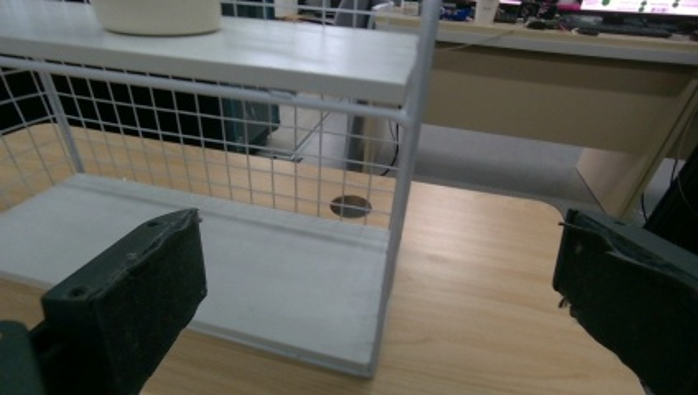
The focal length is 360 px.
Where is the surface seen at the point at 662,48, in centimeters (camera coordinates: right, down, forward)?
(111.2, -52.6, 125.9)

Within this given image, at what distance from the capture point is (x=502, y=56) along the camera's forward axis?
141.5 centimetres

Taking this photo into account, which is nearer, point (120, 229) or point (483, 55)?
point (120, 229)

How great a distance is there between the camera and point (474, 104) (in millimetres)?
1536

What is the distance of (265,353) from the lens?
0.854 ft

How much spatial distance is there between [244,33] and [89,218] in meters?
0.276

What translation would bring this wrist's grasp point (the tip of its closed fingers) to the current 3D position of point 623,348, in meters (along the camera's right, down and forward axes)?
(0.043, 0.022, -0.045)

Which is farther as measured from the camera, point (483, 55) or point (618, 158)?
point (618, 158)

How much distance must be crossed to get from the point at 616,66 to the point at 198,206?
5.240 feet

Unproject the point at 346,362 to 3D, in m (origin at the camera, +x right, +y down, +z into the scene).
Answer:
(-0.001, 0.114, 0.244)

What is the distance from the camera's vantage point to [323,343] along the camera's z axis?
253mm

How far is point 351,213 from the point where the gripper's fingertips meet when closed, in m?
0.298

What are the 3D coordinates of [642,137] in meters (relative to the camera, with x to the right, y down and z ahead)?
(1.201, -0.244, 1.448)

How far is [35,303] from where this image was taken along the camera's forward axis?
28.6cm

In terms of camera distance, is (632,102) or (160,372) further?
(632,102)

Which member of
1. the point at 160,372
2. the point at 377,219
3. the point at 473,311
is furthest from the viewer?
the point at 377,219

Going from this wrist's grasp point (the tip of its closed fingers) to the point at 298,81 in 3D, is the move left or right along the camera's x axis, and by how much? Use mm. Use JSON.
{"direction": "left", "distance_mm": 30}

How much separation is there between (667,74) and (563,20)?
45.6cm

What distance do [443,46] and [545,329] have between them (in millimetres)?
1379

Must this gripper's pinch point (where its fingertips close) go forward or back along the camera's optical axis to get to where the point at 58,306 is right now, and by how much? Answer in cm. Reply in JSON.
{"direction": "back", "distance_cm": 5.9}

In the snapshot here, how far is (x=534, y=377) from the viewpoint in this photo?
0.835 feet

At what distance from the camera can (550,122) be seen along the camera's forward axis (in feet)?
4.930

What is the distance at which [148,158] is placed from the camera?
50.5cm

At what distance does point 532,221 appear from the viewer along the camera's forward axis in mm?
418

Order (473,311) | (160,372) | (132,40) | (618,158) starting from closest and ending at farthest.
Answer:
1. (132,40)
2. (160,372)
3. (473,311)
4. (618,158)

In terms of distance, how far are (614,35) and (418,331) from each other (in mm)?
1666

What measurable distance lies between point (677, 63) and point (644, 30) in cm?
26.2
